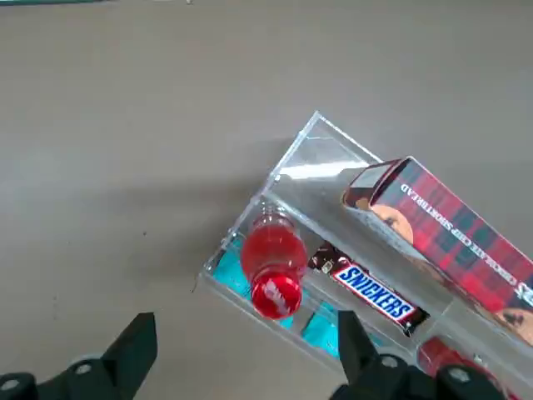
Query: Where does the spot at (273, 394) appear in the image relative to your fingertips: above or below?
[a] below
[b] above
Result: a
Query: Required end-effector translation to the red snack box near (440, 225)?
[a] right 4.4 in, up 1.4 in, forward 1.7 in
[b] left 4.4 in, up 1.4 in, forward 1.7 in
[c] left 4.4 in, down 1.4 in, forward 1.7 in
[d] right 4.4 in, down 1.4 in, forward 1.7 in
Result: a
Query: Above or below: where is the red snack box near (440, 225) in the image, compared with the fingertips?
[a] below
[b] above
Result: b
